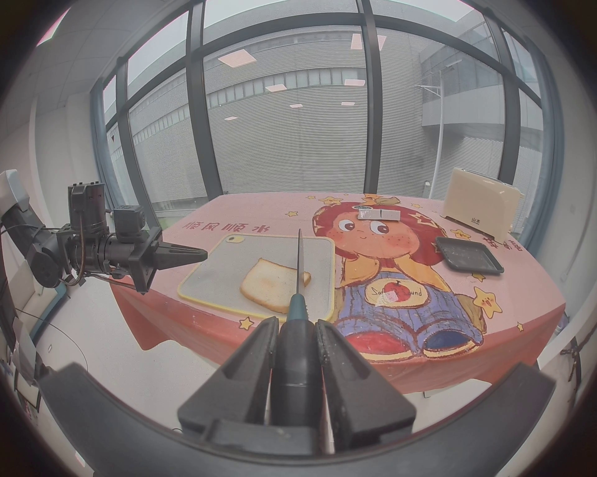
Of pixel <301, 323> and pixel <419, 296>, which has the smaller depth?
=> Pixel <301, 323> sits closer.
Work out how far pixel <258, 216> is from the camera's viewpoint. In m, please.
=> It's roughly 0.467 m from the lens.
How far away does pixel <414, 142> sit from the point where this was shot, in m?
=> It's 0.941 m away.
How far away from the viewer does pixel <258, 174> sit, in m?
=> About 1.275 m.
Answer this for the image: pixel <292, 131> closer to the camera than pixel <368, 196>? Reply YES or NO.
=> NO.
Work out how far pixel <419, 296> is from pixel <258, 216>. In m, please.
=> Best guess: 0.428 m.
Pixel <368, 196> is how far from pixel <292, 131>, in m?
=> They're about 0.906 m apart.
